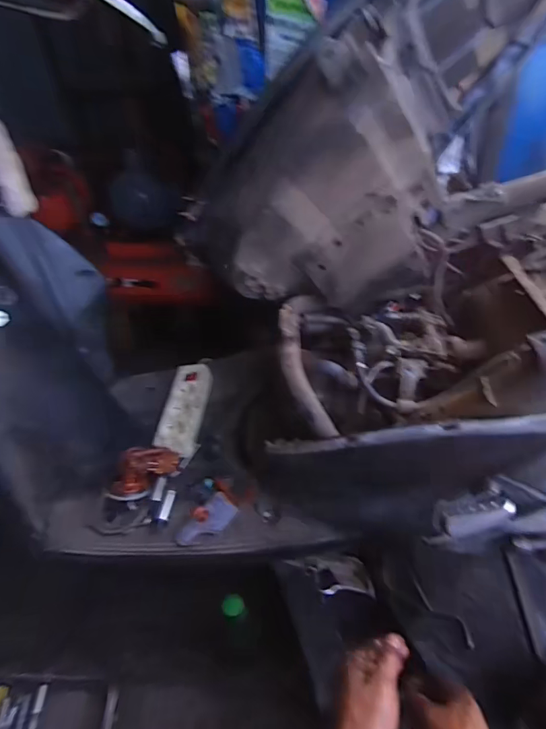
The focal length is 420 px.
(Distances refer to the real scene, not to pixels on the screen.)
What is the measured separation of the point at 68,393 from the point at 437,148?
68.4 cm

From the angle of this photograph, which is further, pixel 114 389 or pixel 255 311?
pixel 255 311

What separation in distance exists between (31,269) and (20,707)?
674mm

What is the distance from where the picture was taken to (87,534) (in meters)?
0.660

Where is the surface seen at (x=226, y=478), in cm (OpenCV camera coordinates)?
(-7.0, 17.3, 65.6)

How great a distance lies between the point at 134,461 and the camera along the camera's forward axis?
630mm

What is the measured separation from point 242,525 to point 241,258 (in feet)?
1.219

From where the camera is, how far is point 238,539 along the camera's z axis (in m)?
0.584

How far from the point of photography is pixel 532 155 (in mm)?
1363

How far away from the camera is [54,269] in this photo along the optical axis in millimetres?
609

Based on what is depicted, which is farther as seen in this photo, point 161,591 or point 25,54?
point 25,54

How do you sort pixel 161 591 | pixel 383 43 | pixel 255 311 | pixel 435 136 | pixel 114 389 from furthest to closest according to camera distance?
pixel 255 311, pixel 114 389, pixel 161 591, pixel 435 136, pixel 383 43

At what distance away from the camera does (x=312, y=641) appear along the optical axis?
2.376 ft

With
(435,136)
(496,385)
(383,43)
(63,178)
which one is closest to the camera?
(496,385)

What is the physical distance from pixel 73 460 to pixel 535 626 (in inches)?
33.07

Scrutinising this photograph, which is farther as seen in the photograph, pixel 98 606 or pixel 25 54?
pixel 25 54

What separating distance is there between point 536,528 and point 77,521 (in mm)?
636

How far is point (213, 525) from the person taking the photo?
60.0 centimetres

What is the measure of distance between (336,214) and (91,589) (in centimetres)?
77.9

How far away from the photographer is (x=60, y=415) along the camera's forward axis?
24.80 inches

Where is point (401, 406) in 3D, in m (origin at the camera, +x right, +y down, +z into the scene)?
(0.154, 0.049, 0.496)

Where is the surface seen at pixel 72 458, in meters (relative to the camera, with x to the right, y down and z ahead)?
(-0.301, 0.139, 0.648)

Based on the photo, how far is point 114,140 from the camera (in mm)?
1086
